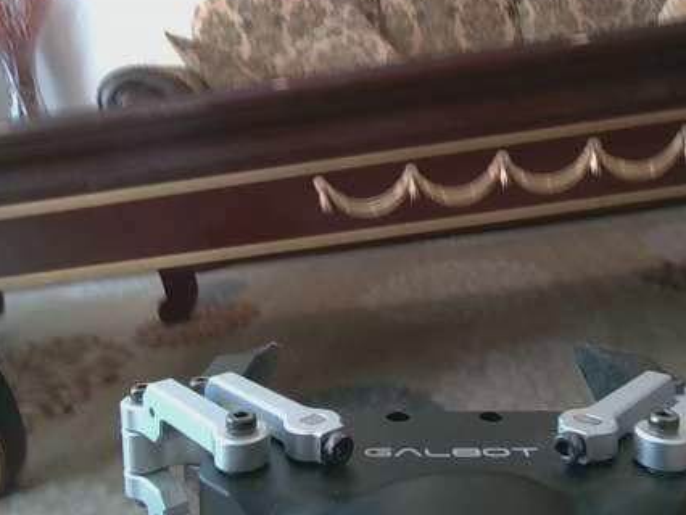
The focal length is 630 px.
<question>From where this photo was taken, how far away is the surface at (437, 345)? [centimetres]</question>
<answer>119.7 cm</answer>
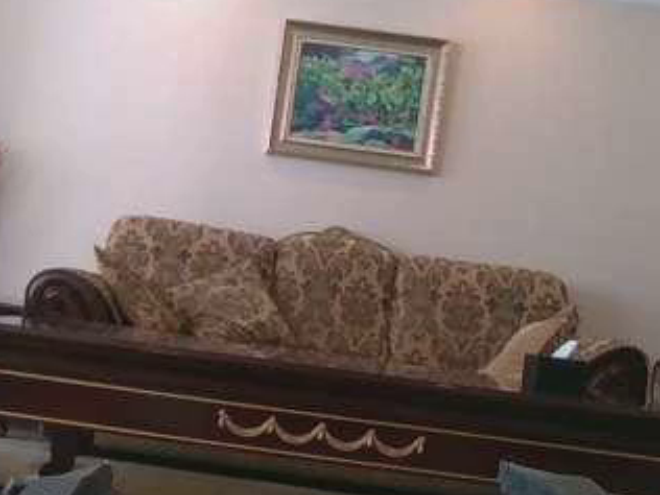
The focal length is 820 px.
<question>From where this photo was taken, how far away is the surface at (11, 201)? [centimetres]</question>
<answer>385.4 cm</answer>
